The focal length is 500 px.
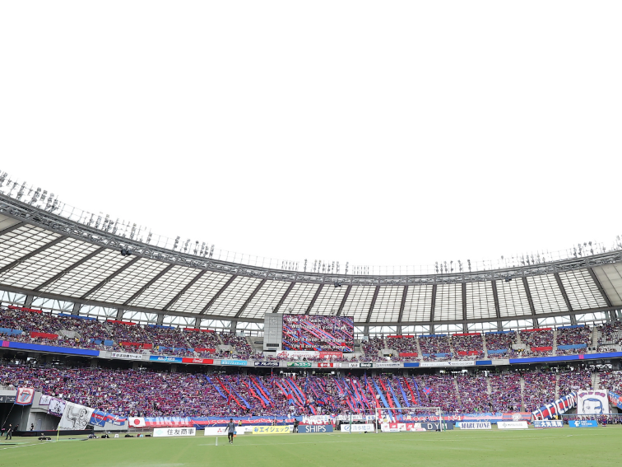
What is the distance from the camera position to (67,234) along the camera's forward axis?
47467mm

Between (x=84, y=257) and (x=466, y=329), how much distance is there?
54.5 meters

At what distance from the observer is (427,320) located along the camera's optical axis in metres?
77.0

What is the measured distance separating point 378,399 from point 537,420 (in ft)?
71.2

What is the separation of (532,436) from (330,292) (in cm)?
3828

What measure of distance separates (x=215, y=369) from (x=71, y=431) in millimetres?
23071

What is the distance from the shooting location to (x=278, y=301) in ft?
232

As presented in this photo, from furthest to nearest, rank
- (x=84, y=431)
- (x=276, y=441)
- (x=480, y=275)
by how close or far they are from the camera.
(x=480, y=275) > (x=84, y=431) > (x=276, y=441)

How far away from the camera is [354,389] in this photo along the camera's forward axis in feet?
227

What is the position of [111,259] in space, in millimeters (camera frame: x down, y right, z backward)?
(3089, -21311, -55607)

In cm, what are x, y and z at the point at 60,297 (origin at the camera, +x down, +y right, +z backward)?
(826, -3088, -6420)

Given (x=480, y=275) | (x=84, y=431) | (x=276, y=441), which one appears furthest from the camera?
(x=480, y=275)

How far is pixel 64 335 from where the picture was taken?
199 ft

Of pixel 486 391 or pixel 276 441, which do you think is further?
pixel 486 391

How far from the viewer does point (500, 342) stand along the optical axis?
72112mm

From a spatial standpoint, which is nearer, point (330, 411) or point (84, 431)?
point (84, 431)

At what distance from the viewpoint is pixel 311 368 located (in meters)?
70.3

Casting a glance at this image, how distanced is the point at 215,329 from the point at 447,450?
55.1 m

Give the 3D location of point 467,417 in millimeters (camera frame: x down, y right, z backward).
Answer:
(21615, 18420, -56026)

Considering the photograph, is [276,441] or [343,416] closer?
[276,441]

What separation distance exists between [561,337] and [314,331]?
117ft

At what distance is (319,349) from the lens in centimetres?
6864

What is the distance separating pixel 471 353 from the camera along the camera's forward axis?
71.2m
